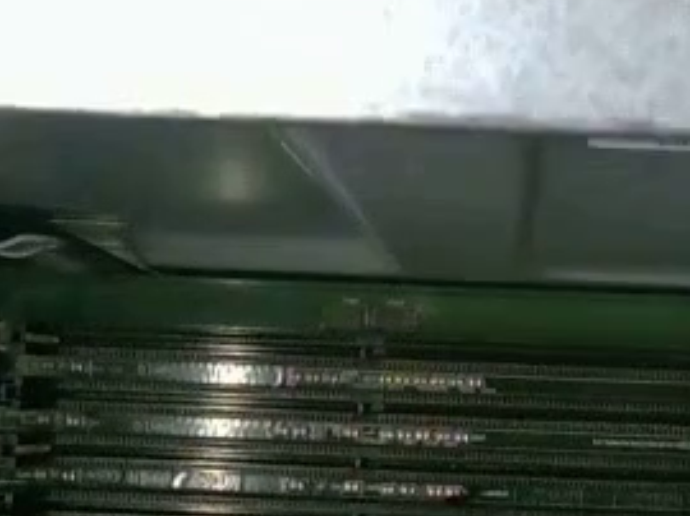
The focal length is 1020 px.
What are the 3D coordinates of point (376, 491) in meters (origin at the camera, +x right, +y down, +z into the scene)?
(0.006, 0.043, 0.188)

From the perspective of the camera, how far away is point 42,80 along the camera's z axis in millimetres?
48

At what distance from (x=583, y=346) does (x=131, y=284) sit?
86mm

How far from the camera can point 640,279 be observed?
0.594 ft

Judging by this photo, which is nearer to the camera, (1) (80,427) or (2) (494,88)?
(2) (494,88)

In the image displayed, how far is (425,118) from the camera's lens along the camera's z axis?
1.78 inches

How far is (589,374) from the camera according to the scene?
18.5 centimetres

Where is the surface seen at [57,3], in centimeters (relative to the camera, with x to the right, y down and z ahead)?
(-1.3, -1.1, 4.8)

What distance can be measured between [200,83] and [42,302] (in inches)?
6.51

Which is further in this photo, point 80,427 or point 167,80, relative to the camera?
point 80,427

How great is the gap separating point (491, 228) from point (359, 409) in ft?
0.213

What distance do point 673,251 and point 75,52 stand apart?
0.401 feet

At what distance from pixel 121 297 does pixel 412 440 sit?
0.062 m

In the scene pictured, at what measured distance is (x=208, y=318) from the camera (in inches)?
7.80

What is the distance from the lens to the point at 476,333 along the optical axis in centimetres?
18.9

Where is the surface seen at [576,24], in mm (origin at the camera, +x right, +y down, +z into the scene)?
(10, -10, 44)

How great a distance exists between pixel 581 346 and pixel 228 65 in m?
0.150

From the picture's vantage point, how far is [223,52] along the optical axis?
0.047 meters

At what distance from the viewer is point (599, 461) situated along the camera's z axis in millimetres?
182

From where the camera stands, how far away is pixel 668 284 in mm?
182
